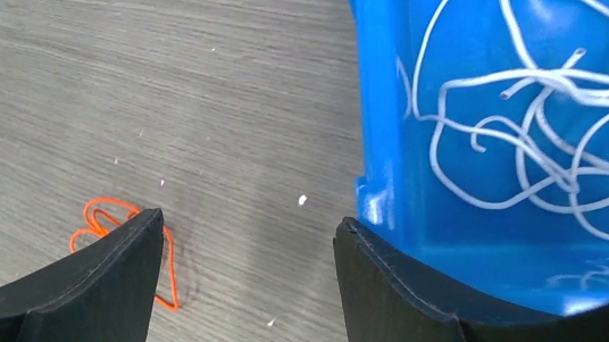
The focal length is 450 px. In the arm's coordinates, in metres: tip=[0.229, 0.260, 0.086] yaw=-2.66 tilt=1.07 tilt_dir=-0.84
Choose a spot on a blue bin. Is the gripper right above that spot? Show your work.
Blue bin: at (530, 257)
Going straight down, the gripper lands at: (308, 229)
Error right in the picture ≈ 0.091 m
Error up in the picture ≈ -0.010 m
Picture right, in the arm's axes = (cos(yaw), sin(yaw)) = (cos(-2.66), sin(-2.66)) = (-0.886, -0.463)
Picture up, in the arm's axes = (-sin(yaw), cos(yaw)) = (0.463, -0.886)
Move = error right · picture right + error up · picture up = 0.091 · (-0.886, -0.463) + (-0.010) · (0.463, -0.886) = (-0.085, -0.033) m
Goal = tip + move = (0.229, 0.260) + (-0.085, -0.033) = (0.144, 0.227) m
Distance to move = √((-0.085)² + (-0.033)²) = 0.091 m
Lined up (within 0.02 m)? 0.091 ≥ 0.02, so no
